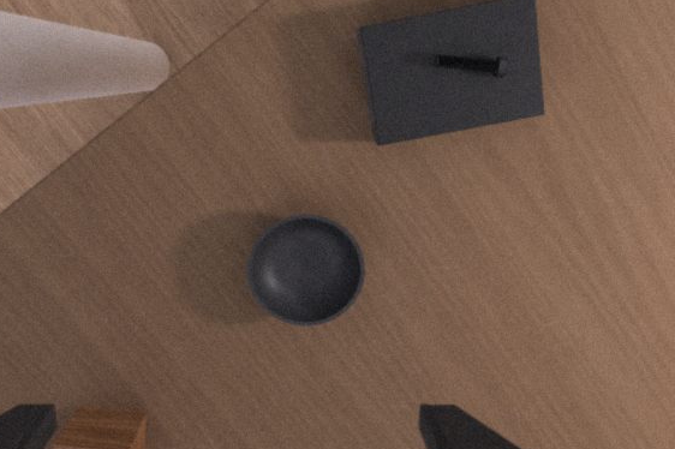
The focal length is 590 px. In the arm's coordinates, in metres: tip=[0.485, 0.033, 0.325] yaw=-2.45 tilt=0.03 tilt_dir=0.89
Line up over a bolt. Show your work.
Bolt: at (473, 64)
Going straight down, the gripper lands at: (276, 193)
Offset right in the image ≈ 0.124 m
Offset up in the image ≈ 0.092 m
Image right, in the arm's axes = (cos(yaw), sin(yaw)) = (cos(-2.45), sin(-2.45)) = (-0.770, -0.638)
Image up, in the arm's axes = (-sin(yaw), cos(yaw)) = (0.638, -0.770)
Move = offset right · image right + offset up · image up = 0.124 · (-0.770, -0.638) + 0.092 · (0.638, -0.770) = (-0.037, -0.150) m
Target = tip + move = (0.485, 0.033) + (-0.037, -0.150) = (0.448, -0.117) m
Length of the move = √((-0.037)² + (-0.150)²) = 0.154 m
Lined up before moving (within 0.02 m)? 0.154 ≥ 0.02, so no
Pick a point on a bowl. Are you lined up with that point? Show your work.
Bowl: at (305, 270)
Going straight down, the gripper lands at: (276, 193)
Offset right in the image ≈ 0.022 m
Offset up in the image ≈ -0.057 m
Image right, in the arm's axes = (cos(yaw), sin(yaw)) = (cos(-2.45), sin(-2.45)) = (-0.770, -0.638)
Image up, in the arm's axes = (-sin(yaw), cos(yaw)) = (0.638, -0.770)
Move = offset right · image right + offset up · image up = 0.022 · (-0.770, -0.638) + (-0.057) · (0.638, -0.770) = (-0.053, 0.030) m
Target = tip + move = (0.485, 0.033) + (-0.053, 0.030) = (0.432, 0.063) m
Length of the move = √((-0.053)² + 0.030²) = 0.061 m
Lined up (within 0.02 m)? 0.061 ≥ 0.02, so no
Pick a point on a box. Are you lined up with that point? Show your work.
Box: at (452, 93)
Going straight down, the gripper lands at: (276, 193)
Offset right in the image ≈ 0.114 m
Offset up in the image ≈ 0.074 m
Image right, in the arm's axes = (cos(yaw), sin(yaw)) = (cos(-2.45), sin(-2.45)) = (-0.770, -0.638)
Image up, in the arm's axes = (-sin(yaw), cos(yaw)) = (0.638, -0.770)
Move = offset right · image right + offset up · image up = 0.114 · (-0.770, -0.638) + 0.074 · (0.638, -0.770) = (-0.041, -0.130) m
Target = tip + move = (0.485, 0.033) + (-0.041, -0.130) = (0.444, -0.097) m
Length of the move = √((-0.041)² + (-0.130)²) = 0.136 m
Lined up (within 0.02 m)? 0.136 ≥ 0.02, so no
